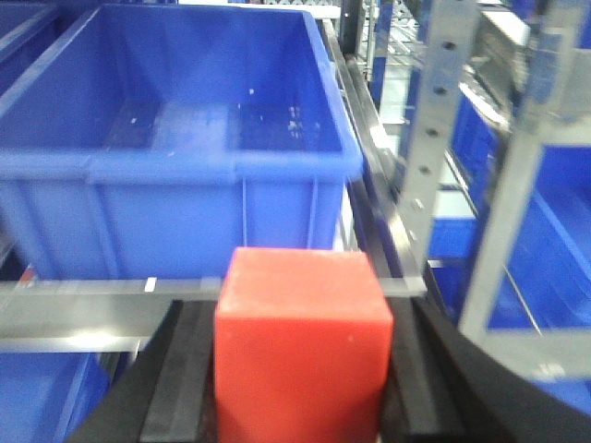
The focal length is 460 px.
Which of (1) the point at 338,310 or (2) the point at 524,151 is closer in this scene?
(1) the point at 338,310

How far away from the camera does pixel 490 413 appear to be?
72 mm

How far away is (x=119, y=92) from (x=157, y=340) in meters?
0.797

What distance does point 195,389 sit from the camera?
0.279 ft

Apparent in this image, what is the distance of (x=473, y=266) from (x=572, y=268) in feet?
0.784

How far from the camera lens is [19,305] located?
0.487 meters

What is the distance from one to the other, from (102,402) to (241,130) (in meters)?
0.724

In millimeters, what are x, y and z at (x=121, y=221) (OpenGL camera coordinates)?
(-172, -14, -452)

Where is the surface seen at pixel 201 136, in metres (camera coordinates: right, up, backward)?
(-0.156, 0.117, -0.760)

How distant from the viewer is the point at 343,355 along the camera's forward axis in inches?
4.12

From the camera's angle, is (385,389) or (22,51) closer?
(385,389)

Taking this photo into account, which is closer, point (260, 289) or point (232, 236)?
point (260, 289)

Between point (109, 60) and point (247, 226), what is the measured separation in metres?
0.480

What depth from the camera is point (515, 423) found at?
0.230ft

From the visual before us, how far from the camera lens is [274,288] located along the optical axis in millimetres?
103

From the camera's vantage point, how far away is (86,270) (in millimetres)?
498

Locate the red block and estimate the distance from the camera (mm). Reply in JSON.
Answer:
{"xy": [304, 346], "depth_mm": 107}

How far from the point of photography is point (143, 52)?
805 millimetres
